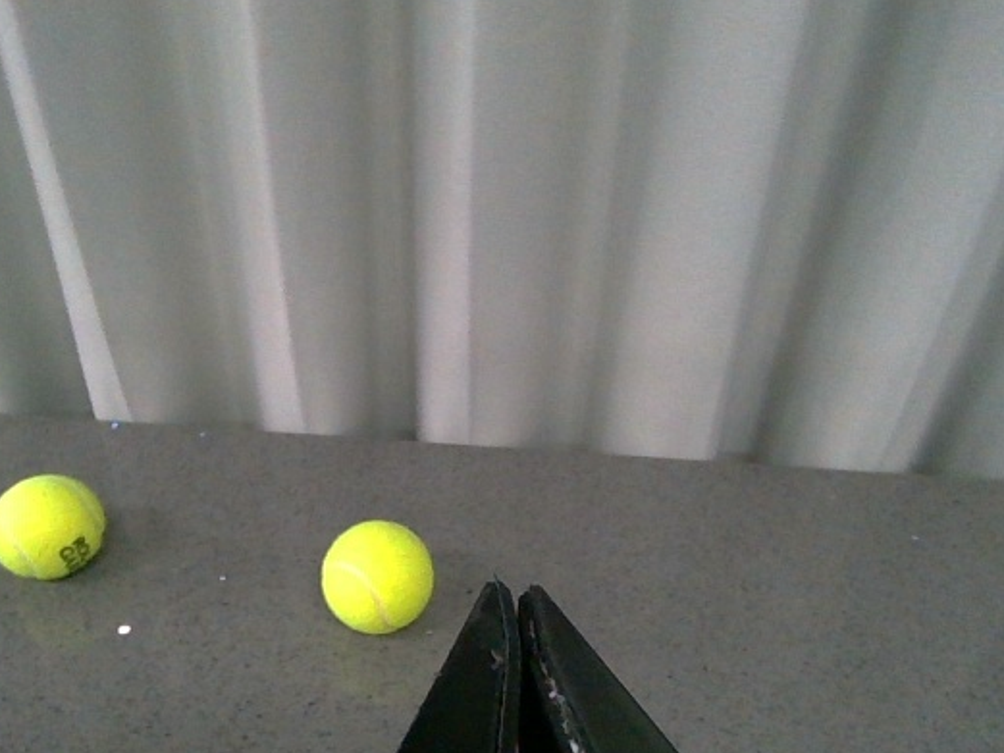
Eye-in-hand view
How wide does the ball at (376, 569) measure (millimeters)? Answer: 67 mm
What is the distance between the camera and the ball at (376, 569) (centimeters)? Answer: 45.3 cm
